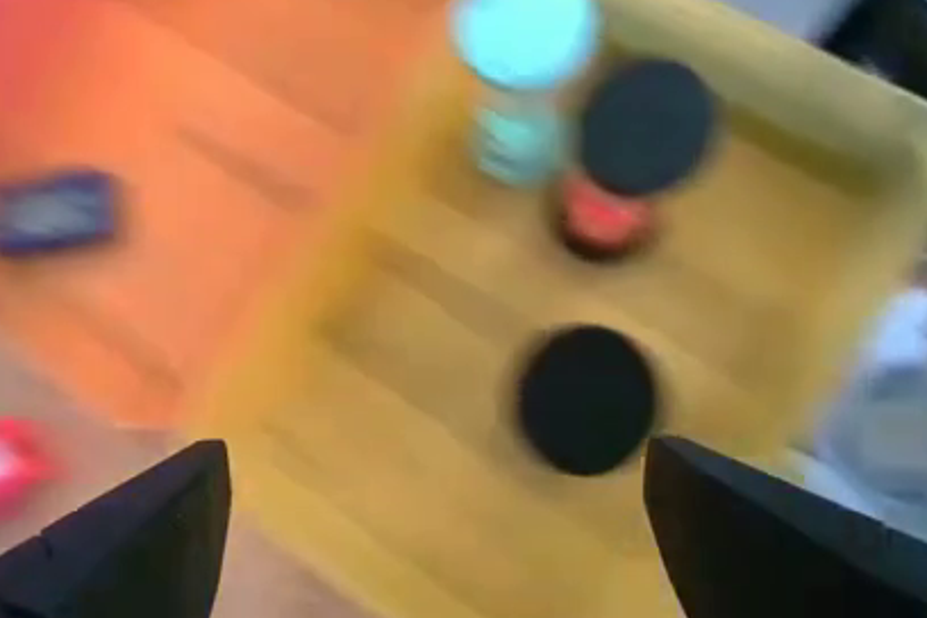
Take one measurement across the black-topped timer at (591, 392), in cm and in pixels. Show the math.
True size ≈ 4.3 cm
Endpoints: (534, 449), (636, 348)
Size in pixels = √((636 - 534)² + (449 - 348)²) = 144 px
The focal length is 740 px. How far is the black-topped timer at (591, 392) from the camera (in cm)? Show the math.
Distance from the camera = focal length · true size / size in pixels = 740 · 4.3 / 144 = 22.1 cm
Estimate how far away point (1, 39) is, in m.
0.338
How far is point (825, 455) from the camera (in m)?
0.251
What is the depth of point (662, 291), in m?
0.321
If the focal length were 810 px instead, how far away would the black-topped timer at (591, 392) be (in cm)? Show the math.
Distance from the camera = focal length · true size / size in pixels = 810 · 4.3 / 144 = 24.2 cm
